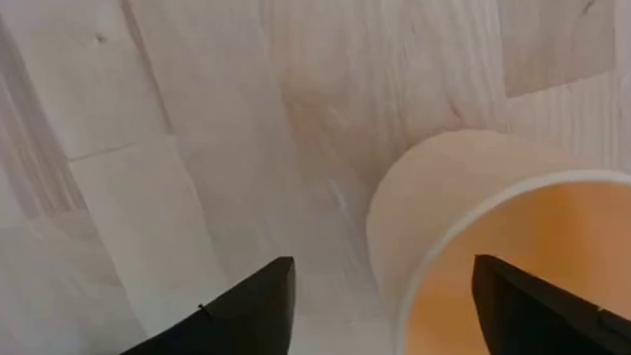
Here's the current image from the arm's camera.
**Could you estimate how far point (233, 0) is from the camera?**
0.165 metres

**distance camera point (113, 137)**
0.178 metres

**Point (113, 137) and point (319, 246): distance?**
0.098 metres

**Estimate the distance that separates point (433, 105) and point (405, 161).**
0.028 metres

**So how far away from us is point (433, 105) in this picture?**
0.175 metres

